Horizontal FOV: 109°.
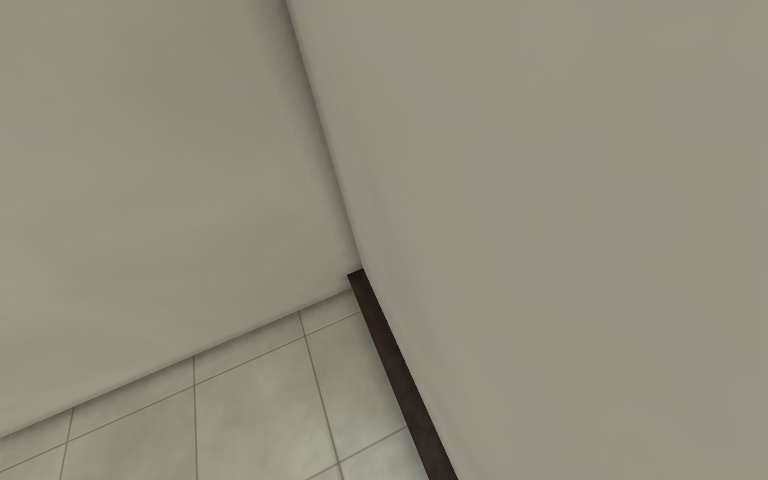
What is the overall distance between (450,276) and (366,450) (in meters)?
0.664

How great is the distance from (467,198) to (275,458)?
2.563 ft

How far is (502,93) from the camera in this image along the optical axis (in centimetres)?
6.2

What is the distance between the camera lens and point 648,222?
4.4 cm

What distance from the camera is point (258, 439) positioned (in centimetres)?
64.3

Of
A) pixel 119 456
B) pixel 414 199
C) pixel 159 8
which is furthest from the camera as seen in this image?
pixel 119 456

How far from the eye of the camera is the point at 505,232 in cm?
8.0

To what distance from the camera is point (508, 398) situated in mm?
127

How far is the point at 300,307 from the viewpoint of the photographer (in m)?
0.800

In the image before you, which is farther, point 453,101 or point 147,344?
point 147,344

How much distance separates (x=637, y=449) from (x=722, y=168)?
68mm

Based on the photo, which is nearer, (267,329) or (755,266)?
(755,266)

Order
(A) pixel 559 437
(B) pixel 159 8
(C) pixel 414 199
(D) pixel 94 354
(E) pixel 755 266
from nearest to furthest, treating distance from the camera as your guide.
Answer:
(E) pixel 755 266 → (A) pixel 559 437 → (C) pixel 414 199 → (B) pixel 159 8 → (D) pixel 94 354

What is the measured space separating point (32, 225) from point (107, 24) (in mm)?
282

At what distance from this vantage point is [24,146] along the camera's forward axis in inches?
11.41

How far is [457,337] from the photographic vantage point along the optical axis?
0.547 ft

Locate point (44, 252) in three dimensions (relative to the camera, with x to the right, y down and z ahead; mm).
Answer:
(-471, 17, 382)

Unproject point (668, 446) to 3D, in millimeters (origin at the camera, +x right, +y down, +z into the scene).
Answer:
(58, 42, 56)

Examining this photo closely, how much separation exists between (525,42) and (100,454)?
106.7 cm

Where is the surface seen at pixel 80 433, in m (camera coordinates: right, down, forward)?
(-0.747, 0.476, 0.678)

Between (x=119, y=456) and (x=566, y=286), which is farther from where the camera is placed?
(x=119, y=456)

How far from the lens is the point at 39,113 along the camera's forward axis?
0.276m
